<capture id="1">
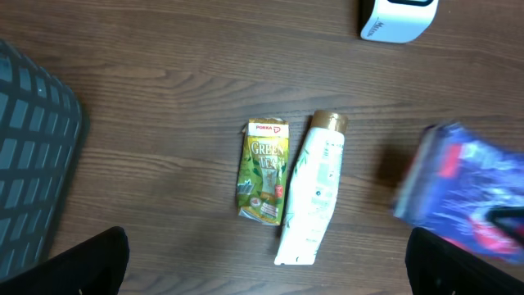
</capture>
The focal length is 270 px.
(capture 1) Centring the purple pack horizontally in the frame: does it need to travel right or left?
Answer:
Left.
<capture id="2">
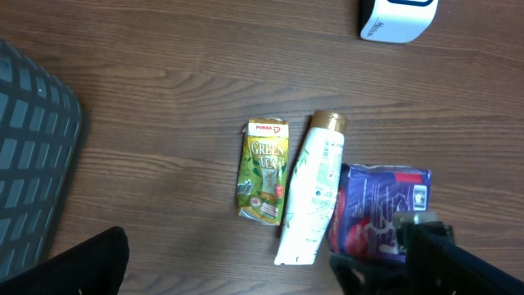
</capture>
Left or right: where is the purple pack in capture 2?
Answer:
Right.
